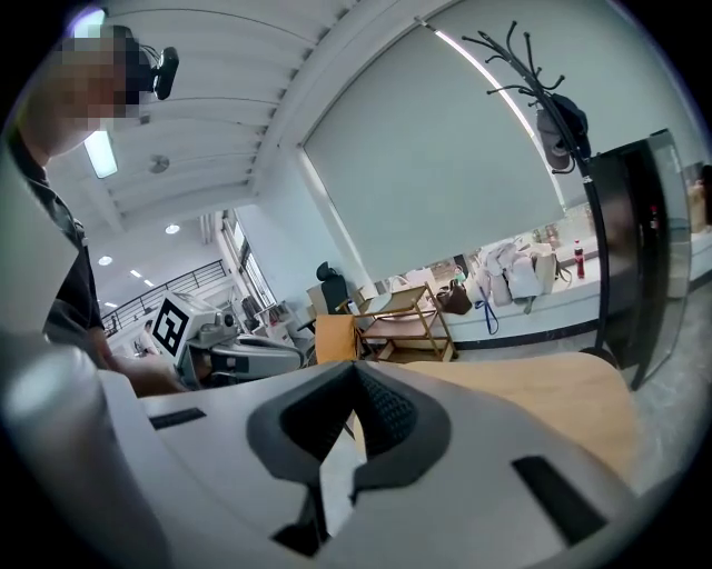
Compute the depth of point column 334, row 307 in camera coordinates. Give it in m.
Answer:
1.72 m
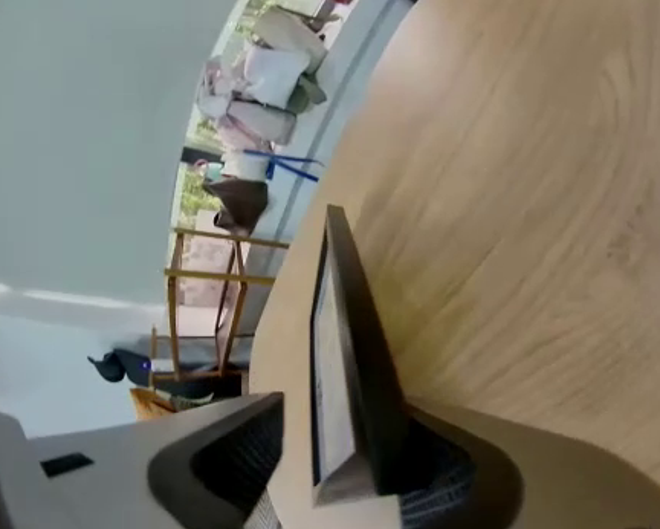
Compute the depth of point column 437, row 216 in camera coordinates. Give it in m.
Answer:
0.17 m
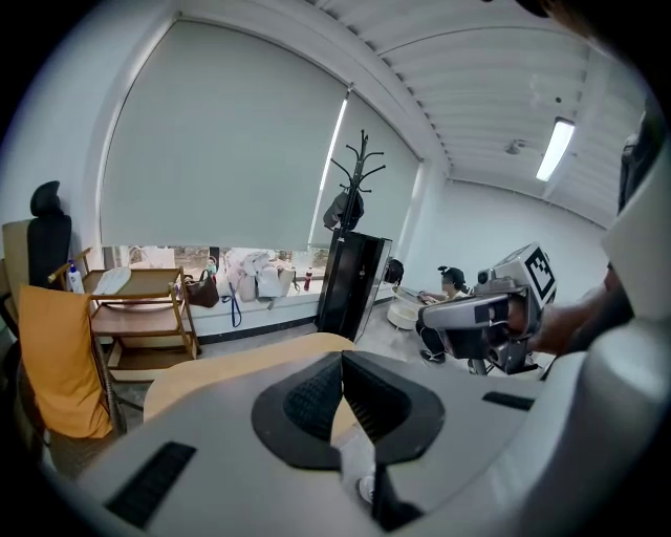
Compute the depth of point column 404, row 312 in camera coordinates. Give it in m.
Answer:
1.85 m
